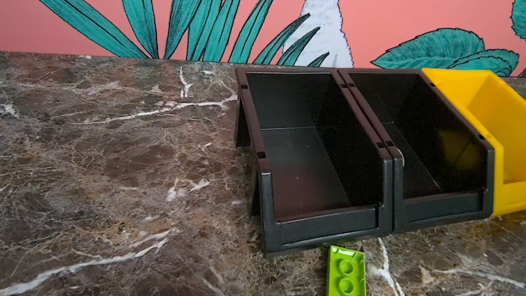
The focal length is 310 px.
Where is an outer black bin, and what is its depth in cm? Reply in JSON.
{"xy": [321, 157], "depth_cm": 37.7}
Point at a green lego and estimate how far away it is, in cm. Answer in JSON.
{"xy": [346, 282], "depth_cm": 26.7}
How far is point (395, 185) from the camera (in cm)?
27.8
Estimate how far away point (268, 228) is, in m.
0.248
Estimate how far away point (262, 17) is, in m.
0.492
